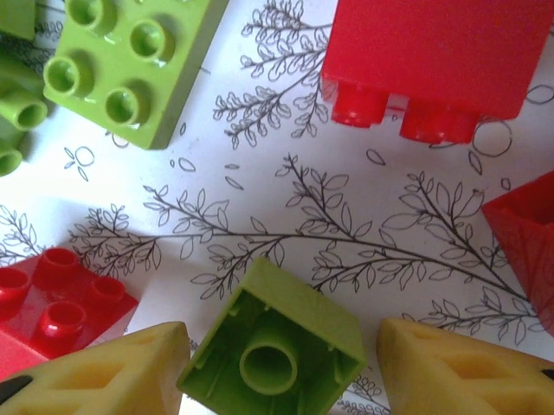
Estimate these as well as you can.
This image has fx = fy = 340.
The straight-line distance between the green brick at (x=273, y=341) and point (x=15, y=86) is 0.089 meters.
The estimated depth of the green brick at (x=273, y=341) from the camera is 0.076 meters.
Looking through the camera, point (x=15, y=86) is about 0.084 meters away.
